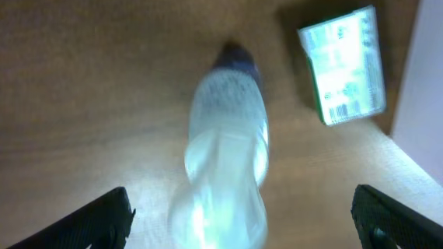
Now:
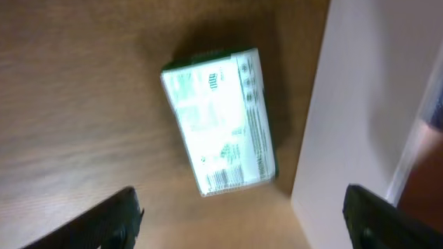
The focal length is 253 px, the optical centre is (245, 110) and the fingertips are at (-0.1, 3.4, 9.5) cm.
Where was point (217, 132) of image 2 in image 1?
[341, 73]
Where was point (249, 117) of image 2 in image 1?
[366, 60]
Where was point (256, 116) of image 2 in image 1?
[372, 58]
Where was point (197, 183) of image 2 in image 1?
[322, 116]
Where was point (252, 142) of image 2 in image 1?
[368, 80]
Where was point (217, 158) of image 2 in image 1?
[339, 94]
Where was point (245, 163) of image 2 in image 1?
[361, 98]
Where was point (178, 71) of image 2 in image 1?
[315, 27]
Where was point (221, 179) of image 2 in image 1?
[341, 112]
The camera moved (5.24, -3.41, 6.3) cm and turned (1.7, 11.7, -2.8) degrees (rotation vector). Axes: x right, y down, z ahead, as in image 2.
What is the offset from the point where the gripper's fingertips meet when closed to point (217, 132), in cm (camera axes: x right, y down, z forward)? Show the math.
In image 1: (341, 73)
Lens distortion: small
With the camera's turn undone = (341, 73) rotated by (-1.7, -11.7, 2.8) degrees = (287, 86)
Disparity in x = 287 - 217 = 70 px
Pixels from centre = 287 - 245 = 42 px
Depth = (focal length · move right - pixels from centre · move ahead) / disparity = (253 · 5.24 - 42 · 6.3) / 70 = (1325.72 - 264.6) / 70 = 1061.12 / 70 = 15.2 cm
Right of the camera = (x - centre x) · depth / focal length = (217 - 245) · 15.2 / 253 = -1.7 cm
Down from the camera = (y - centre y) · depth / focal length = (132 - 110) · 15.2 / 253 = 1.3 cm
From the fingertips = (right, down, depth) - fingertips = (-1.7, 1.3, 15.2) - (-0.1, 3.4, 9.5) = (-1.6, -2.1, 5.7) cm
Is that point where the fingertips would close? no
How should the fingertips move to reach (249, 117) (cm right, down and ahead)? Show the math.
In image 1: (366, 60)
Lens distortion: small
With the camera's turn undone = (366, 60) rotated by (-1.7, -11.7, 2.8) degrees = (309, 75)
Disparity in x = 309 - 249 = 60 px
Pixels from centre = 309 - 245 = 64 px
Depth = (focal length · move right - pixels from centre · move ahead) / disparity = (253 · 5.24 - 64 · 6.3) / 60 = (1325.72 - 403.2) / 60 = 922.52 / 60 = 15.4 cm
Right of the camera = (x - centre x) · depth / focal length = (249 - 245) · 15.4 / 253 = 0.2 cm
Down from the camera = (y - centre y) · depth / focal length = (117 - 110) · 15.4 / 253 = 0.4 cm
From the fingertips = (right, down, depth) - fingertips = (0.2, 0.4, 15.4) - (-0.1, 3.4, 9.5) = (0.3, -3.0, 5.9) cm
Is that point where the fingertips would close? no
